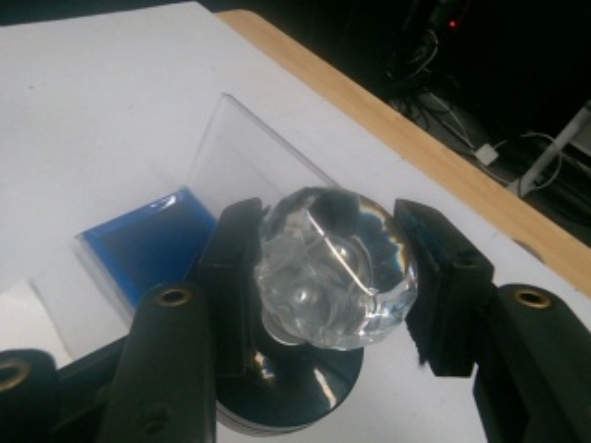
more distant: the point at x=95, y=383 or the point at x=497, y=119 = The point at x=497, y=119.
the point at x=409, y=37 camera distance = 171 centimeters.
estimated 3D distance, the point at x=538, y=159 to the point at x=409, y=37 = 73 centimeters.
